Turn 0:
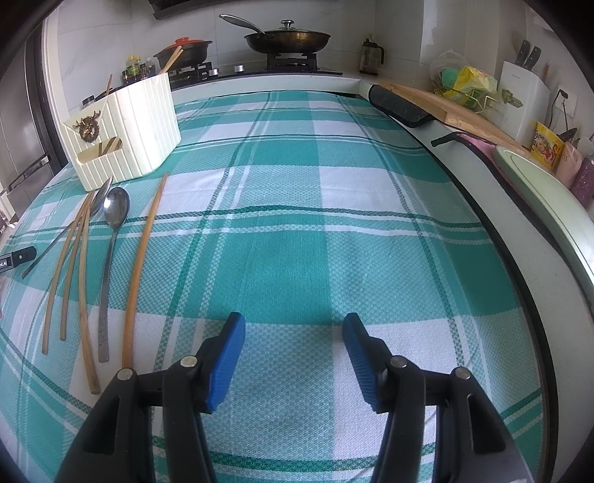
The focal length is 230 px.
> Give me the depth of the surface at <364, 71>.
76.1 cm.
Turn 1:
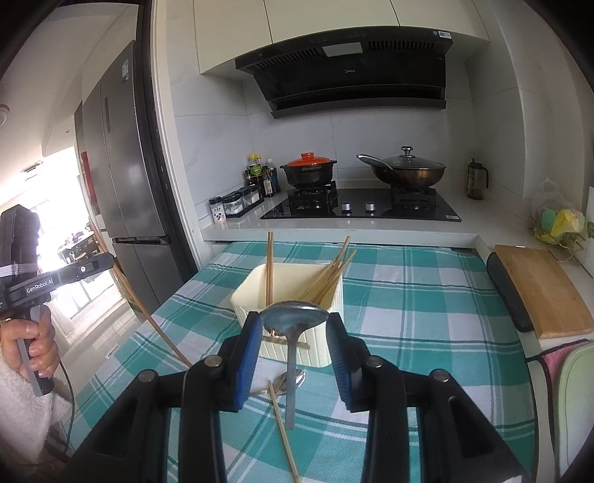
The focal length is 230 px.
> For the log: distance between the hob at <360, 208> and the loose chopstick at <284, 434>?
76.8 cm.
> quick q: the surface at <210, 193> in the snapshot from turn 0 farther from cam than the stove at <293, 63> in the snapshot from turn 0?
No.
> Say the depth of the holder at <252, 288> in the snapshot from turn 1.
40.0 cm.
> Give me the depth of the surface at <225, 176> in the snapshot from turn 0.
22.2 cm.
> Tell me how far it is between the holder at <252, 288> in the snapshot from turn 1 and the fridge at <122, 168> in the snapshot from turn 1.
105.3 cm.
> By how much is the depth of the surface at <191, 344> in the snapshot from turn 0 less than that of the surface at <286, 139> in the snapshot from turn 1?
104.9 cm.
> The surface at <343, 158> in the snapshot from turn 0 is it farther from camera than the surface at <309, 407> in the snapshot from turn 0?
Yes.
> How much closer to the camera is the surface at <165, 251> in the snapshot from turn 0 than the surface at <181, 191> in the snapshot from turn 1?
63.5 cm.
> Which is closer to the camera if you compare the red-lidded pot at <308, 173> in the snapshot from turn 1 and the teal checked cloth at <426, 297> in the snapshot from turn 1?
The teal checked cloth.
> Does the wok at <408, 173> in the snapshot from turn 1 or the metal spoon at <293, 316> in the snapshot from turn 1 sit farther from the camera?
The wok.
